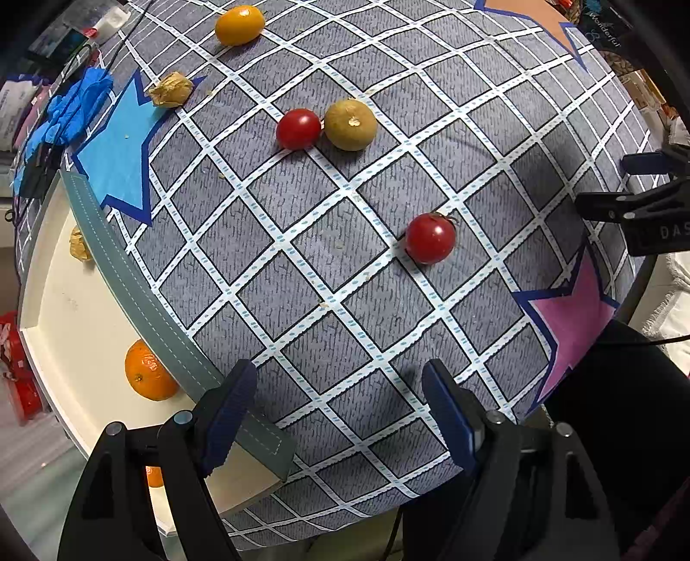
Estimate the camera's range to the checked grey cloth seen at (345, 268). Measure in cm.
approx. 13.1 centimeters
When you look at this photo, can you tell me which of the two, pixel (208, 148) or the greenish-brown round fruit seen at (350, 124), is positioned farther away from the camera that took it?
pixel (208, 148)
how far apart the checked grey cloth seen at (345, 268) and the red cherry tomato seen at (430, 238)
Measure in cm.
approx. 4.4 centimeters
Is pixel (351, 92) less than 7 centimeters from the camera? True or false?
false
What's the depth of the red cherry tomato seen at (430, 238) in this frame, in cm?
approx. 11.0 centimeters
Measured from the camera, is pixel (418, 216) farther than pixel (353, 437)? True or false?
false
